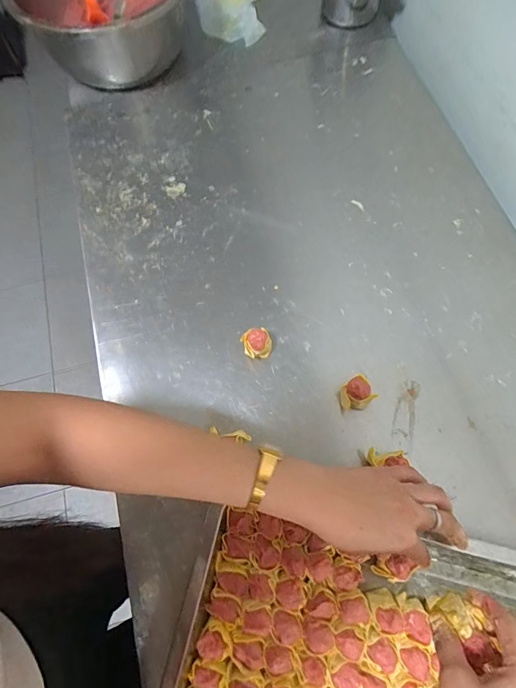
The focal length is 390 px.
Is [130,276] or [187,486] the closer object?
[187,486]

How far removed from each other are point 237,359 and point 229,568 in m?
0.231

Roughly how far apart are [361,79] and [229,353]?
1.727 feet

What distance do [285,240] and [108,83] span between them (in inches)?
17.90

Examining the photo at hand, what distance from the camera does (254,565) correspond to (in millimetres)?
384

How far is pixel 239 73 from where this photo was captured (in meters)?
0.662

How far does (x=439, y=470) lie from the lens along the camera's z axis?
442 millimetres

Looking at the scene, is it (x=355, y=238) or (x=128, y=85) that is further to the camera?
(x=128, y=85)

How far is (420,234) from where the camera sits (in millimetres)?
546

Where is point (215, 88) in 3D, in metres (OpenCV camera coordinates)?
(-0.070, -0.428, 0.644)

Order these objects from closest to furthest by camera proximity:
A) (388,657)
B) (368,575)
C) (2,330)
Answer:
(388,657)
(368,575)
(2,330)

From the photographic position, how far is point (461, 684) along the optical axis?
0.247 m

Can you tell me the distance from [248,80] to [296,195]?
252 mm

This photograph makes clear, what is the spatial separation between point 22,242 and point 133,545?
4.941 ft

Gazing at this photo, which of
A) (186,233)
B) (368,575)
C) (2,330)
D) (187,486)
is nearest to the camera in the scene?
(187,486)

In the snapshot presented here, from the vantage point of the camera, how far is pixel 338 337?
1.639 ft

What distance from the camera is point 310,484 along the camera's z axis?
0.308 m

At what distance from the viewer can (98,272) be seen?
1.802 feet

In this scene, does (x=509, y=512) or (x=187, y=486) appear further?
(x=509, y=512)

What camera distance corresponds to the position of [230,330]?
51.0 centimetres

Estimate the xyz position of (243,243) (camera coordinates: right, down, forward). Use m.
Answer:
(-0.021, -0.144, 0.554)

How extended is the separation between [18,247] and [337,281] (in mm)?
1507

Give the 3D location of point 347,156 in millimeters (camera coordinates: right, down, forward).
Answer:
(139, -291, 599)
